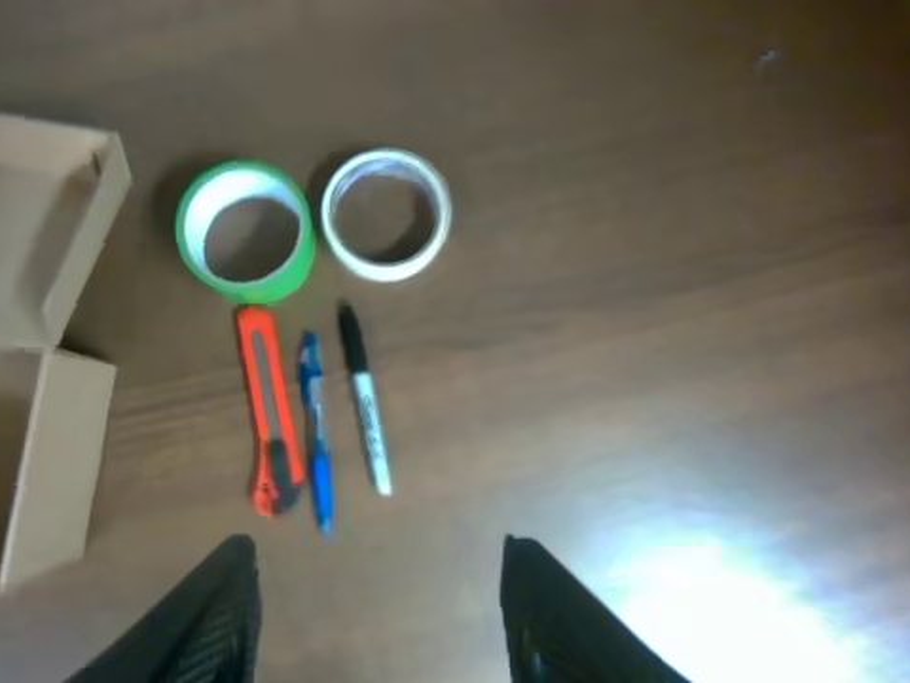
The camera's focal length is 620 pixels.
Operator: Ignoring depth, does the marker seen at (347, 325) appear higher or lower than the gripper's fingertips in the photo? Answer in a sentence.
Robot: In the photo, the marker seen at (347, 325) appears higher than the gripper's fingertips.
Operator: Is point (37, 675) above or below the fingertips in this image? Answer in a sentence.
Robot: In the image, point (37, 675) is below the fingertips.
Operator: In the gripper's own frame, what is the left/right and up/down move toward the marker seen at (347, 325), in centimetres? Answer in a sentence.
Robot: The sideways and vertical offset from the gripper's axis to the marker seen at (347, 325) is 3 cm to the left and 11 cm down.
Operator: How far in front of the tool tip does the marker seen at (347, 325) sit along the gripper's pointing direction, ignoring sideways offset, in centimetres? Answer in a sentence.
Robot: Projected onto the approach axis, the distance from the fingertips to the marker seen at (347, 325) comes to 35 cm.
